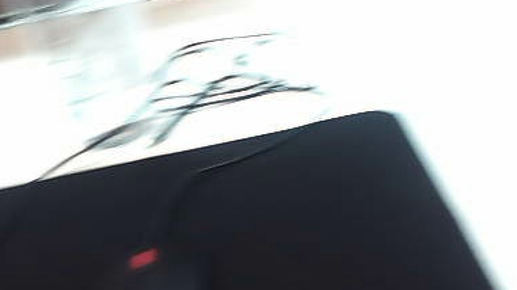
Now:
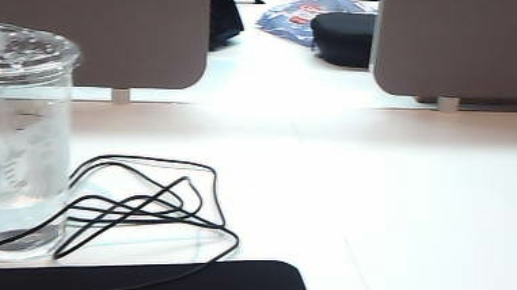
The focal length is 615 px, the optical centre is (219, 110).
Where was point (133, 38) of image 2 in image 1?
out of view
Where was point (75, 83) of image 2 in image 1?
out of view
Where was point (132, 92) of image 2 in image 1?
out of view
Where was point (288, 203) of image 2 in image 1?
[384, 52]
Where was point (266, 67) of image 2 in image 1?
out of view
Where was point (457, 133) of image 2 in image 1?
out of view
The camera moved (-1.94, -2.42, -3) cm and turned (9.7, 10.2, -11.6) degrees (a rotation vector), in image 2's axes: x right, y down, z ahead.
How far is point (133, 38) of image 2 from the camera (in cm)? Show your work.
Match in image 1: out of view, so can't triangulate
Depth by eye ≈ 70.3 cm
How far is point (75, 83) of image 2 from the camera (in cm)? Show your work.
Match in image 1: out of view, so can't triangulate
Depth by eye ≈ 71.8 cm
